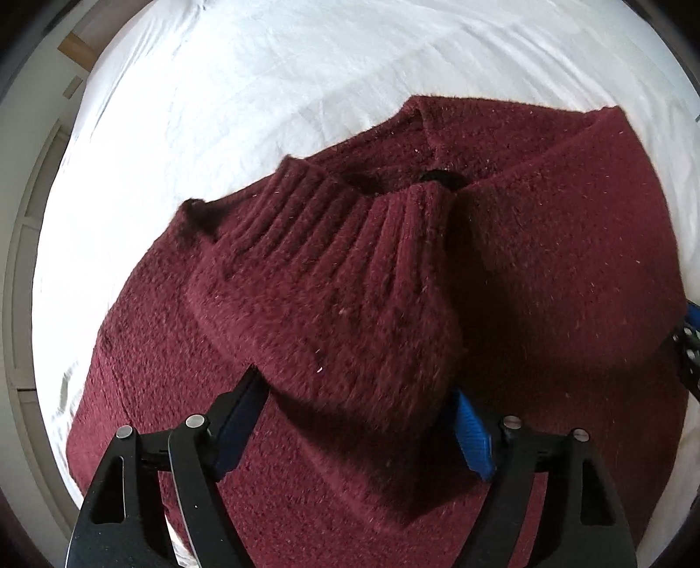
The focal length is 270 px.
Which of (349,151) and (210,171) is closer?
(349,151)

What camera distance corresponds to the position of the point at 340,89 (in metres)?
0.247

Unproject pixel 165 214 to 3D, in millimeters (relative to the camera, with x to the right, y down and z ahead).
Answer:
(-282, -123, 326)

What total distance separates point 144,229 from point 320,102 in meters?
0.331

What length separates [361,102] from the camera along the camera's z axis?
0.768 ft

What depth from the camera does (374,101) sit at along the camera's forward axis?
0.756 feet

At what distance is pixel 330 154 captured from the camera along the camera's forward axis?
0.224 meters

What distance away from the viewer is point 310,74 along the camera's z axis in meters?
0.269

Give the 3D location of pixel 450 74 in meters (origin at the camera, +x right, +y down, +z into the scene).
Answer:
(0.119, -0.267, 0.227)

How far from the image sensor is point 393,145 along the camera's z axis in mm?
216

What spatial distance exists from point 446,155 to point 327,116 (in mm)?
151

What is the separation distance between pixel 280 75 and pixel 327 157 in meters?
0.235

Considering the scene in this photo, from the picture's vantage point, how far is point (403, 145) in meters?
0.214

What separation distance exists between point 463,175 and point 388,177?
2.44 inches

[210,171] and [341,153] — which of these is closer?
[341,153]

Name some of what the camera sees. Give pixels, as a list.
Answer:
- dark red knitted sweater (525, 271)

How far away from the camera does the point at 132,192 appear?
1.187 feet

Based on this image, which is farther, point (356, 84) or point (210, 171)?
point (210, 171)
